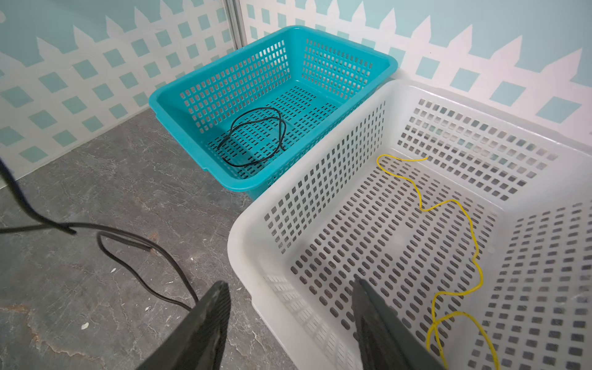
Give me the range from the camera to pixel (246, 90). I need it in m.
~0.441 m
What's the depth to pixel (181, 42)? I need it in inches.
~21.9 in
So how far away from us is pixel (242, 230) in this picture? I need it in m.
~0.195 m
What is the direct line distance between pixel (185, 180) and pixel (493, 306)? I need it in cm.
~44.3 cm
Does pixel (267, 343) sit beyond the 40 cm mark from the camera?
no
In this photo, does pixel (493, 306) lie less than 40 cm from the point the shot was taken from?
yes
